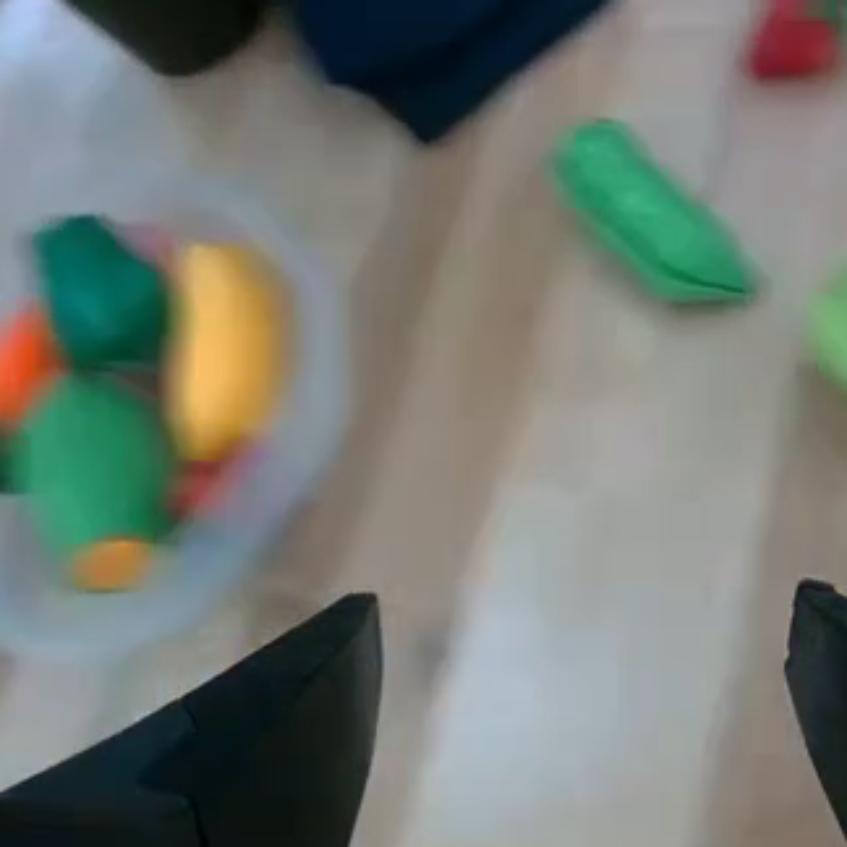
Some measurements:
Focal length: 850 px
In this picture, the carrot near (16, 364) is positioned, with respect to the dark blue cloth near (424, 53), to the left.
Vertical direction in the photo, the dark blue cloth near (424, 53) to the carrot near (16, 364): down.
